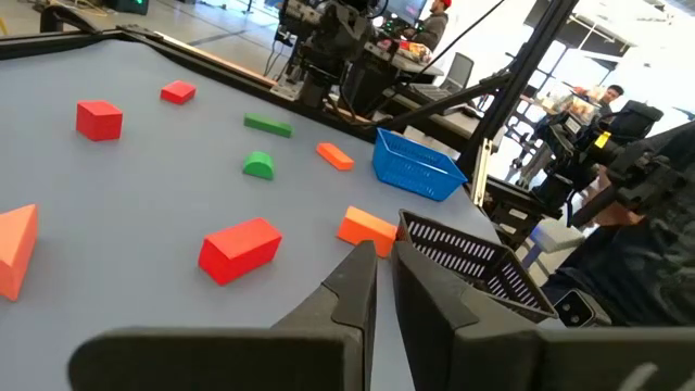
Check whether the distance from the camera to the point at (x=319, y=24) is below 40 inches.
yes
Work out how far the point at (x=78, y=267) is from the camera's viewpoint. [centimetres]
23.8 centimetres, roughly.
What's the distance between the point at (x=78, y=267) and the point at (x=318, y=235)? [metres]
That's roughly 0.211 metres.
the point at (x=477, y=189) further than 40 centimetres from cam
yes
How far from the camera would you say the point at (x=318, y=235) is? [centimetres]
Approximately 38.5 centimetres.
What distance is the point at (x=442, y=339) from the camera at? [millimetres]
62 millimetres, roughly.
